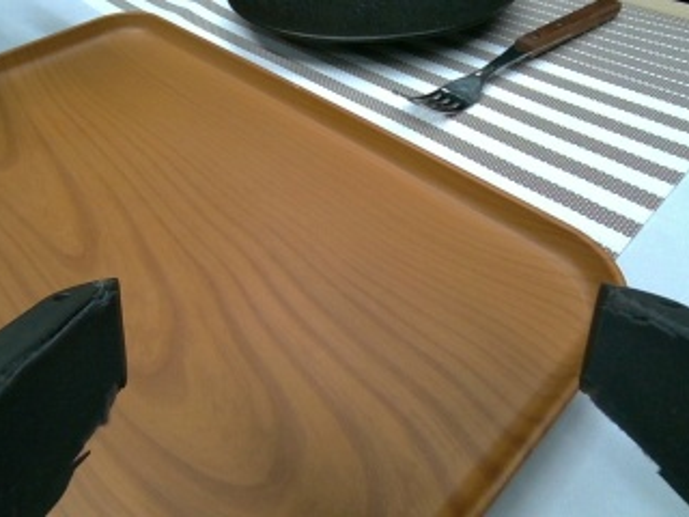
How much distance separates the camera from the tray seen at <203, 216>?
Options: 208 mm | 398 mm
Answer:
208 mm
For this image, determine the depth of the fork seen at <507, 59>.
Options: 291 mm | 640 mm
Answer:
291 mm
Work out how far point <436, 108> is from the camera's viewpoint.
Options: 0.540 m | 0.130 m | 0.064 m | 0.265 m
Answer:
0.265 m
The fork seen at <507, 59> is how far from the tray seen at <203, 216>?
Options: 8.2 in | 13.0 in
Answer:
8.2 in
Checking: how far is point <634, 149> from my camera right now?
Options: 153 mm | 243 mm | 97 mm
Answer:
243 mm
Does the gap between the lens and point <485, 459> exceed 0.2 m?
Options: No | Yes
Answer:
No
